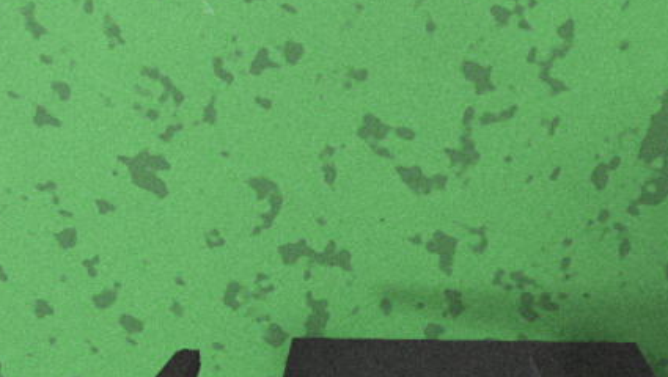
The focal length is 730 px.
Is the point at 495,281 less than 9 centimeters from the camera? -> no
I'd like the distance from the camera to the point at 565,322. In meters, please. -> roughly 0.188 meters
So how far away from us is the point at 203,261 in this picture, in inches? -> roughly 7.5 inches
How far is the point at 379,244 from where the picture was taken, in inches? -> roughly 7.3 inches
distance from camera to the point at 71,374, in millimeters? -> roughly 205 millimeters
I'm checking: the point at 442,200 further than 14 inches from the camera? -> no
